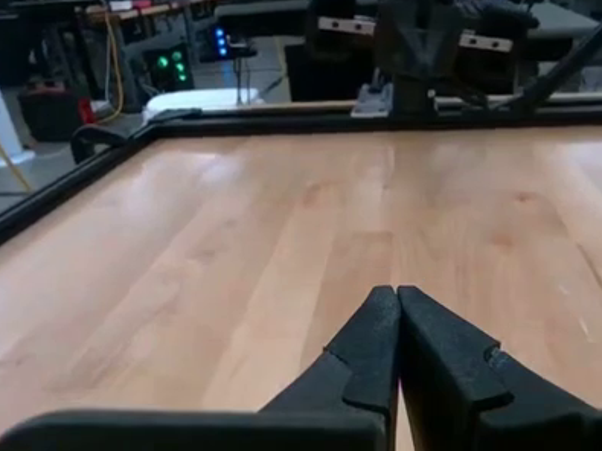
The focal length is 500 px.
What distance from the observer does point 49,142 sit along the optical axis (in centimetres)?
420.2

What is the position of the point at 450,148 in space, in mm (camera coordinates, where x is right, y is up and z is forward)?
(188, 96, 604)

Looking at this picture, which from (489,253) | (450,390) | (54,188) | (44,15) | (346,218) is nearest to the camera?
(450,390)

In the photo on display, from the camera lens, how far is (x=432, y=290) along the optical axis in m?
0.344

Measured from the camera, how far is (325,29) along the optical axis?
17.14 inches

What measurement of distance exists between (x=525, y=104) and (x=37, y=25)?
4473 millimetres

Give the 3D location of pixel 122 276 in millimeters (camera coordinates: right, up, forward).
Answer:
(-143, -42, 417)

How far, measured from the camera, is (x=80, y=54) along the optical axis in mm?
4343

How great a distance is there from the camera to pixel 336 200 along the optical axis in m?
0.505

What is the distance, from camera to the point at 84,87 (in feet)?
14.424

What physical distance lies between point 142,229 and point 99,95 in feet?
14.901

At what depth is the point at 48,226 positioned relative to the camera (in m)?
0.528

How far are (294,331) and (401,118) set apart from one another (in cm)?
43.9

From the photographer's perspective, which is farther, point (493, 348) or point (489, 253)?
point (489, 253)

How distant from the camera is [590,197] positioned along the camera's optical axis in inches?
17.41

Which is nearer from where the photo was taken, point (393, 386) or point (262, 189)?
point (393, 386)

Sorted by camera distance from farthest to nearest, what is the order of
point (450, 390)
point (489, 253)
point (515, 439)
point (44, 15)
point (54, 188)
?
point (44, 15) > point (54, 188) > point (489, 253) > point (450, 390) > point (515, 439)

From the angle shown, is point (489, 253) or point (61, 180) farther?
point (61, 180)

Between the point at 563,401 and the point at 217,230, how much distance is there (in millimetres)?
432

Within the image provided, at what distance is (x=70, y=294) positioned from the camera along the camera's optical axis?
15.75 inches

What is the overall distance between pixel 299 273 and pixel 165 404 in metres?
0.144

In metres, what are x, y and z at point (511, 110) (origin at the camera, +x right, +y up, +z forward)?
(0.286, 0.157, 0.647)

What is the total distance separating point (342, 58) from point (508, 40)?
149mm
